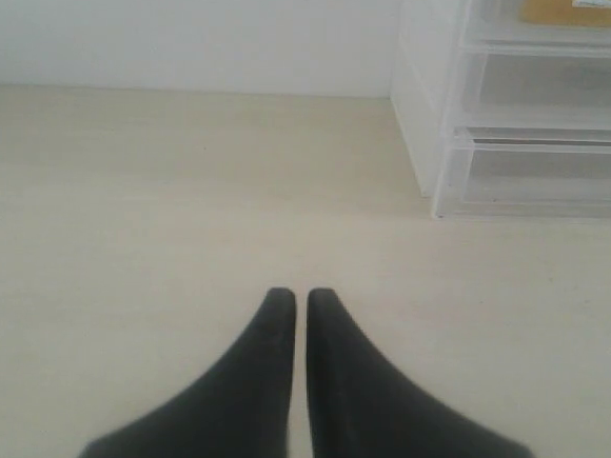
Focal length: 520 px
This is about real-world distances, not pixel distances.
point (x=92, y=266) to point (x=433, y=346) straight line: 25.8 centimetres
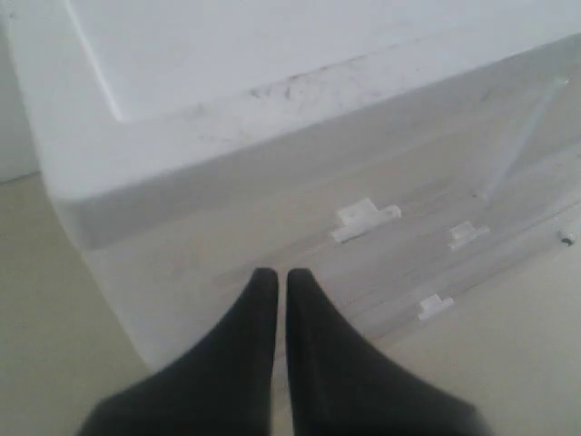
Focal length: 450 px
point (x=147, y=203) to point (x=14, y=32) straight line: 8.1 centimetres
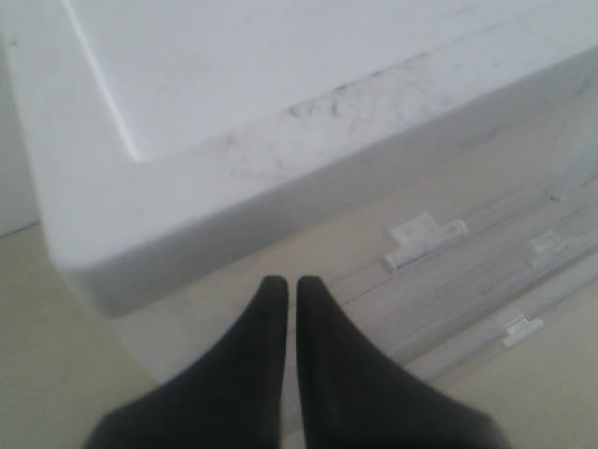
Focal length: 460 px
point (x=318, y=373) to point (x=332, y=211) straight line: 4.5 centimetres
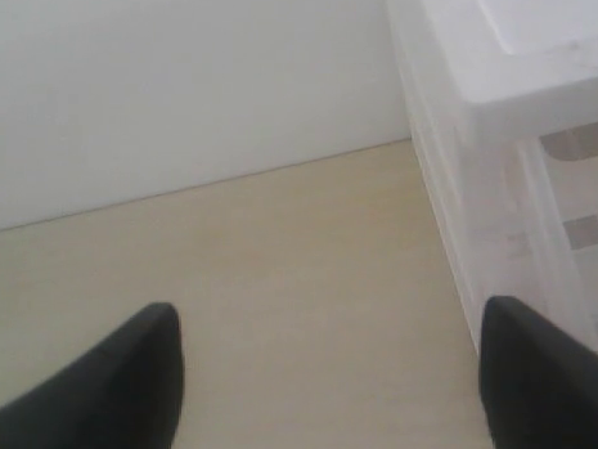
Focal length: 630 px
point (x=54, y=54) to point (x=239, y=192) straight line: 18.1 centimetres
